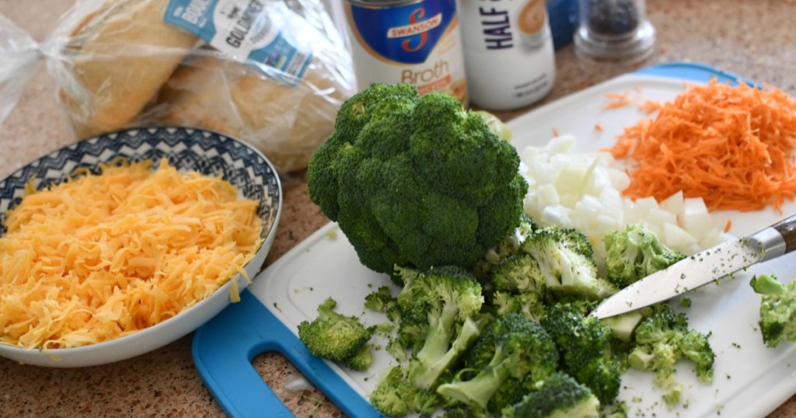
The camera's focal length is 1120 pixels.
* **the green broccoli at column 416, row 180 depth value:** 66.4 cm.
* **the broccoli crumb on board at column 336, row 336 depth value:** 68.4 cm.
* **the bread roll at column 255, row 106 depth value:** 83.3 cm.
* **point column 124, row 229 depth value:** 73.5 cm.
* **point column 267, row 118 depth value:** 83.8 cm.
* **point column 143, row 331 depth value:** 67.9 cm.
